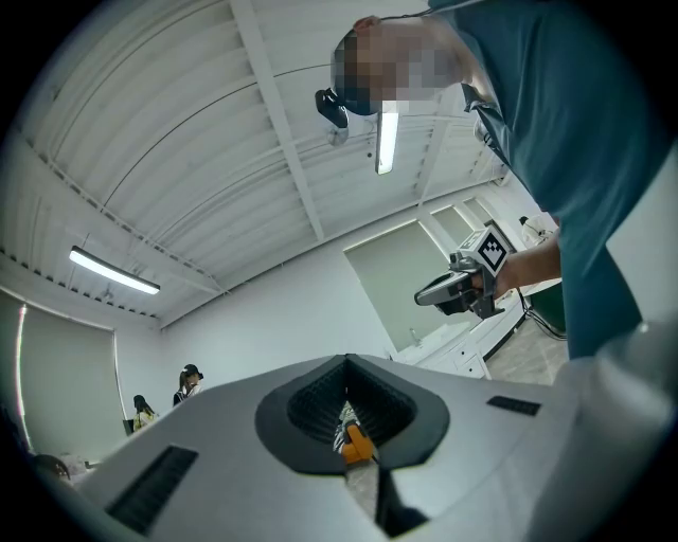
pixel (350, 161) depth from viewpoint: 5.2 ft
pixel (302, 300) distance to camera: 7.0 ft
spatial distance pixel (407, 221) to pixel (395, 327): 5.3 ft
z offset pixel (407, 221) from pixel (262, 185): 3.1 ft
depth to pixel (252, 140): 3.3 ft
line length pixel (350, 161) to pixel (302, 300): 6.0 ft
